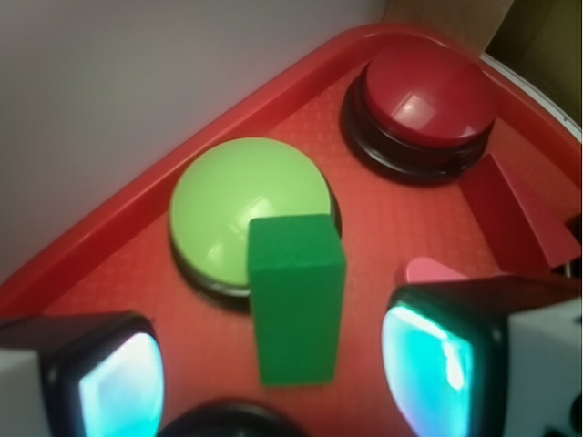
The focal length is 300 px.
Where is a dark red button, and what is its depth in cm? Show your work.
Position in the image: (428, 95)
Edge pixels: (368, 67), (490, 125)
Size in the image = √((490 - 368)² + (125 - 67)²) = 135 px
Real size ≈ 7.1 cm
Depth = focal length × real size / size in the image = 300 × 7.1 / 135 = 15.8 cm
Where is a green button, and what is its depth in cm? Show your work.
Position in the image: (246, 179)
Edge pixels: (181, 257), (301, 154)
Size in the image = √((301 - 181)² + (257 - 154)²) = 158 px
Real size ≈ 7.1 cm
Depth = focal length × real size / size in the image = 300 × 7.1 / 158 = 13.5 cm
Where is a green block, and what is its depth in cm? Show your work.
Position in the image: (296, 261)
Edge pixels: (250, 299), (342, 299)
Size in the image = 342 - 250 = 92 px
Real size ≈ 2.9 cm
Depth = focal length × real size / size in the image = 300 × 2.9 / 92 = 9.5 cm
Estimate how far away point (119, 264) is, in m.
0.161
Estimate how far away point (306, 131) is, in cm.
18.7
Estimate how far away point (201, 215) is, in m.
0.130
